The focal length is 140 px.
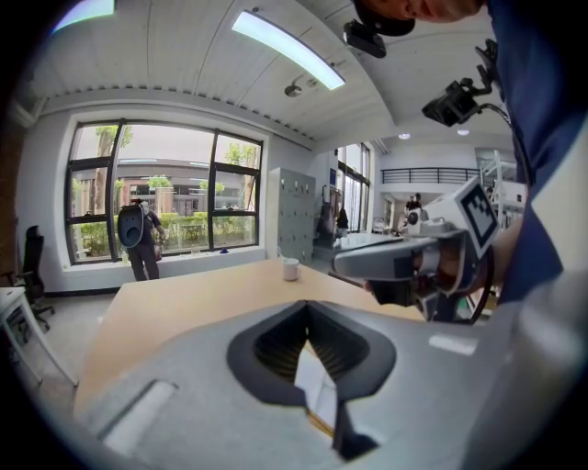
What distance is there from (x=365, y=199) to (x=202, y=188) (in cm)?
478.8

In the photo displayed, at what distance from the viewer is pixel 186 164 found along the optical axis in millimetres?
1720

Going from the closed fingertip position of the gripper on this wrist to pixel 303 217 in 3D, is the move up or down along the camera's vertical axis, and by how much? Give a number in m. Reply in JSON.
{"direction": "up", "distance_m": 0.347}

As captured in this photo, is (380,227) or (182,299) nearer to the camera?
(182,299)

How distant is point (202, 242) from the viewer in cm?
206.9

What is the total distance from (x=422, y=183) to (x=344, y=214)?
9.245 ft

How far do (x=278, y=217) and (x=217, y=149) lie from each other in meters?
1.607

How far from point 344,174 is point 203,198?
3.817 meters

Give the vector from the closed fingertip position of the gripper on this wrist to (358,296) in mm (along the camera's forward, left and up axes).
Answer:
(433, -254, -226)

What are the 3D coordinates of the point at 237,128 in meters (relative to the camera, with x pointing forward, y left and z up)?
(1.876, 1.024, 1.764)

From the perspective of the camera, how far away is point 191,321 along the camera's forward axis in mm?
338

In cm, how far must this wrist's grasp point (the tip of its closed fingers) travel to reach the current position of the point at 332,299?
49.3

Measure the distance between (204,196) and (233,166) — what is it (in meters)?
0.741

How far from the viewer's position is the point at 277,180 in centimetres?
209.2

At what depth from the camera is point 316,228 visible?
326.1 centimetres

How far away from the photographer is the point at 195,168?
5.957ft

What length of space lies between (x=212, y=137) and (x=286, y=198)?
1.694 m

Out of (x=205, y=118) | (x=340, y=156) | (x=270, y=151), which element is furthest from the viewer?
(x=340, y=156)

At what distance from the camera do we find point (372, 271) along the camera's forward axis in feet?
0.369

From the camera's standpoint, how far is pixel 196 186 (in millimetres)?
1887

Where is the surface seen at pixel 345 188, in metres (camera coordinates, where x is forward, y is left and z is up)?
(4.091, -1.480, 1.394)

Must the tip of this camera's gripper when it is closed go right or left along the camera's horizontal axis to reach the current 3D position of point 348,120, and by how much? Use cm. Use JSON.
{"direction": "right", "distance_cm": 87.9}

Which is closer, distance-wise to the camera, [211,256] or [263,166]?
[211,256]

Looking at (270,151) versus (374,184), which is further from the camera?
(374,184)

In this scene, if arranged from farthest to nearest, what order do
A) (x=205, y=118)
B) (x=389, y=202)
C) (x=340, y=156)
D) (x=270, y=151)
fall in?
(x=389, y=202) → (x=340, y=156) → (x=270, y=151) → (x=205, y=118)

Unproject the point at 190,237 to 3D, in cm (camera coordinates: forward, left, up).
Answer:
(193.9, 177.8, -7.1)

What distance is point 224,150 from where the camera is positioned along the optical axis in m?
2.026
